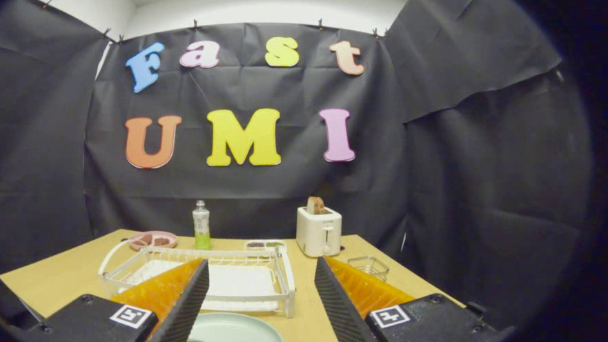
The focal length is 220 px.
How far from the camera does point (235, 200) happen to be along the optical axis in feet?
3.337

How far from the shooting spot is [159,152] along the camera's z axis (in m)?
0.949

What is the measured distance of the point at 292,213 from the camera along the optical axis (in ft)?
3.506

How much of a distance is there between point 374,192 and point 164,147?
44.47 inches

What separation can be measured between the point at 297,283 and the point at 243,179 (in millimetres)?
666

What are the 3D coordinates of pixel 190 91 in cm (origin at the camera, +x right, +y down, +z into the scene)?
(-58.3, -49.7, 100.3)

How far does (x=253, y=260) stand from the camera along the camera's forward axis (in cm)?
63.9

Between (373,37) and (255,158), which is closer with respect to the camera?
(255,158)

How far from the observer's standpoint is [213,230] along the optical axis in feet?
3.231

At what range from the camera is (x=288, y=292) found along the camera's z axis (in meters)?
0.365

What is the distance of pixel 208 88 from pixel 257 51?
0.388m

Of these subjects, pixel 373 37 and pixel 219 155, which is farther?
pixel 373 37

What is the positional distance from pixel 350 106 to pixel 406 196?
64.9cm

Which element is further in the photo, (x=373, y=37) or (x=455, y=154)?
(x=373, y=37)

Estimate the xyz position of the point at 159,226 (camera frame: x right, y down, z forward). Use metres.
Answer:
(-0.725, 0.330, 0.923)

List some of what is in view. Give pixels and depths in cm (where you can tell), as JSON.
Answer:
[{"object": "white toaster", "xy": [319, 230], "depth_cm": 72.5}, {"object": "pink divided plate", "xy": [152, 239], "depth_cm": 71.7}, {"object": "small clear basket", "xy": [368, 266]}, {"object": "white wire dish rack", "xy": [241, 280]}]

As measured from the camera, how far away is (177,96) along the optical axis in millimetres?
983

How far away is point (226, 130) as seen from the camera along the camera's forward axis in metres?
1.036
